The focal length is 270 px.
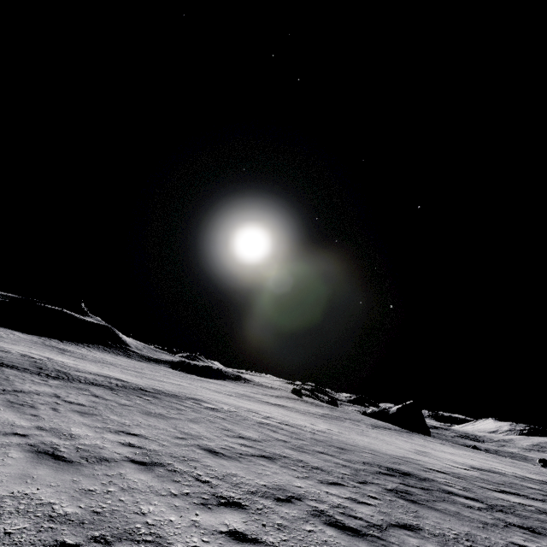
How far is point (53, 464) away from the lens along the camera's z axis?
4.91 metres

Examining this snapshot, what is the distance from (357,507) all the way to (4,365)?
16.8 m

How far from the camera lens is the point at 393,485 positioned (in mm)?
9078

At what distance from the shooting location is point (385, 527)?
5.70m

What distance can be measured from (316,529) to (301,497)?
140 cm

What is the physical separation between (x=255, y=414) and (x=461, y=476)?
11.6 metres

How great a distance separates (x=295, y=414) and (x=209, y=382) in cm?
2105

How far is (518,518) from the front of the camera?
29.1 ft

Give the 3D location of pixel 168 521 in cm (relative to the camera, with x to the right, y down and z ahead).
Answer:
(-156, 369, 406)

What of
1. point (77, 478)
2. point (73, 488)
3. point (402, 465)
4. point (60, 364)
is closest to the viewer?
point (73, 488)

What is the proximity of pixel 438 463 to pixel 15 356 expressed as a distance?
27.0 meters

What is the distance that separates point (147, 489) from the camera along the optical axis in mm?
4859

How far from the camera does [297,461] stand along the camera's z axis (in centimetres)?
908

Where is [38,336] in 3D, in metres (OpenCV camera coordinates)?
(-36.35, 9.73, 42.38)

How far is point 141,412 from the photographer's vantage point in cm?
1068

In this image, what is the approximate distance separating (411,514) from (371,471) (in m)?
3.76

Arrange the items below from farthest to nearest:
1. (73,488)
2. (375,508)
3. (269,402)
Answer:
(269,402), (375,508), (73,488)

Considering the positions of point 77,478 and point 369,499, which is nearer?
point 77,478

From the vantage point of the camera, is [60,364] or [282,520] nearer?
[282,520]

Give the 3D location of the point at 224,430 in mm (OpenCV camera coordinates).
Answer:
(-2000, 6384, 11133)

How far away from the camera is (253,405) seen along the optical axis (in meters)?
23.6

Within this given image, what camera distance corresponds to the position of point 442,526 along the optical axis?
6.52 meters

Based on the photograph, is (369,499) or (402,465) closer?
(369,499)
